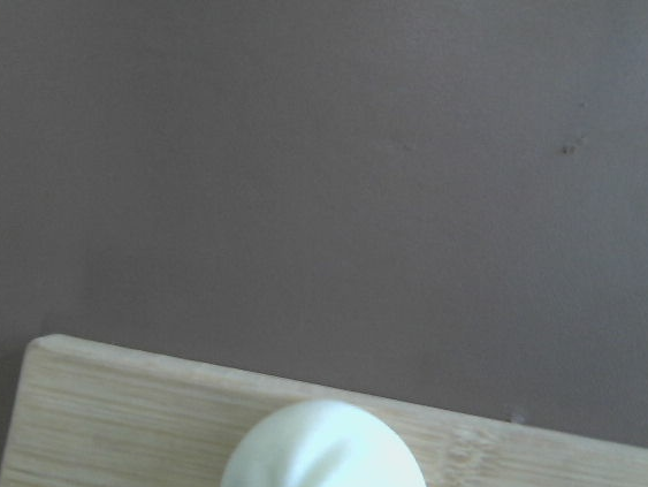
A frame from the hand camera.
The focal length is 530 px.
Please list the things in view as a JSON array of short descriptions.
["light wooden board", "rounded whitish object", "dark grey-brown surface"]

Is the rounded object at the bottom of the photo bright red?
No, it is whitish.

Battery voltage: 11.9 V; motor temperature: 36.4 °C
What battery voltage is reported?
11.9 V

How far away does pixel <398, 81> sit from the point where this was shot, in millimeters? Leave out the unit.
191

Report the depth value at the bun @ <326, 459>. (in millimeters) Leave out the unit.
139

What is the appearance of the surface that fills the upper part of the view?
A plain, dark grey-brown surface.

